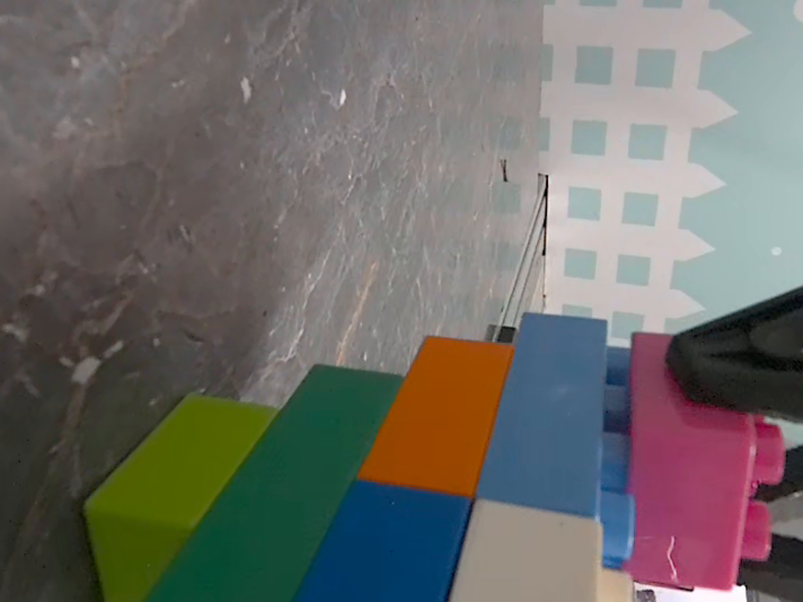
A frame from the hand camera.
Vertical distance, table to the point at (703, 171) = 134 millimeters
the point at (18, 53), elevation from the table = 0 millimeters
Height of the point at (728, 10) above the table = 135 millimeters
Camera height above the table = 77 millimeters
